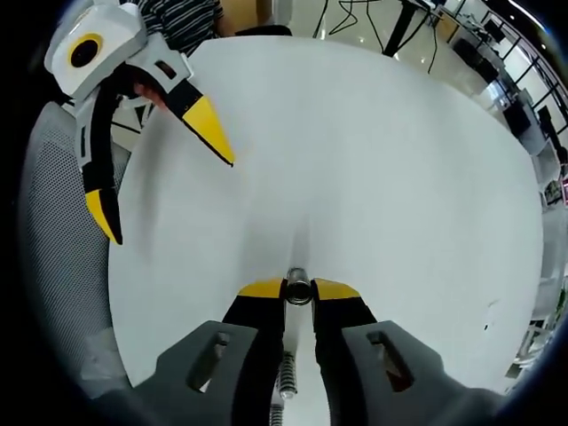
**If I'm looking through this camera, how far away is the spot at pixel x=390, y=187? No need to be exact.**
Its depth is about 0.18 meters.

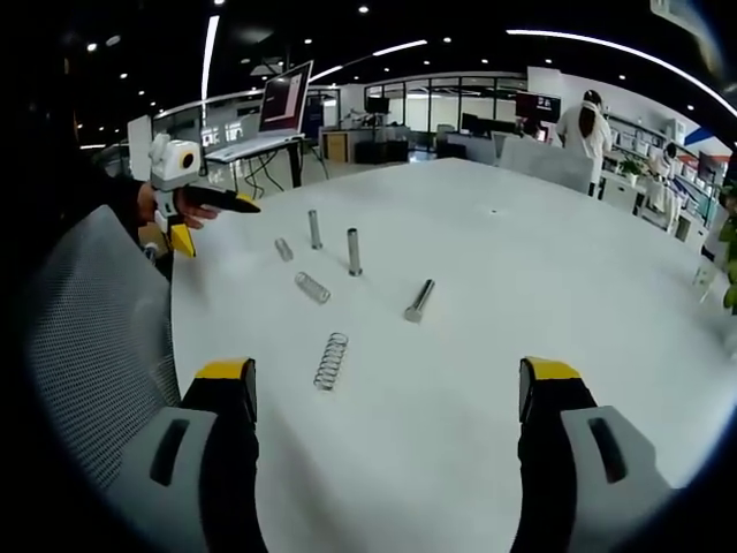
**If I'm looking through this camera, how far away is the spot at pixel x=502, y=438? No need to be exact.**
Its depth is about 0.13 meters.

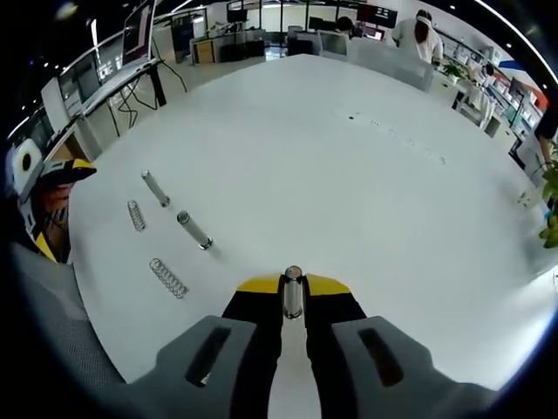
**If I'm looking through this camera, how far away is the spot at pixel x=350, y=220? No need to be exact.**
Its depth is about 0.21 meters.

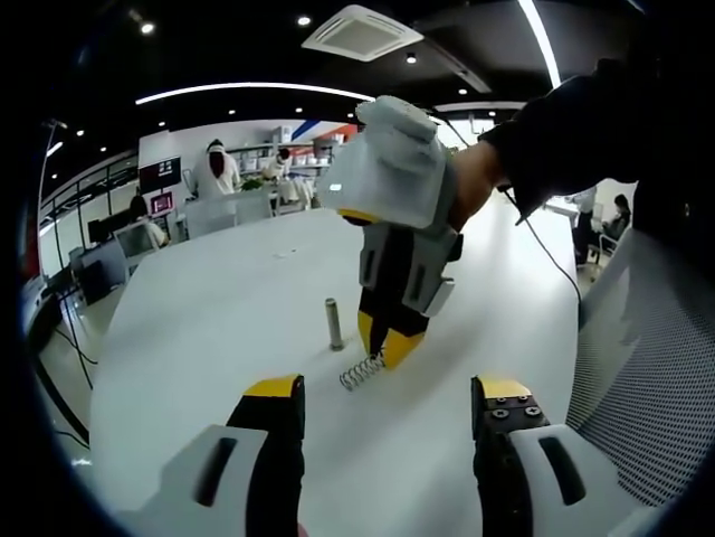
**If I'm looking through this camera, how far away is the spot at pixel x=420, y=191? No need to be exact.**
Its depth is about 0.12 meters.

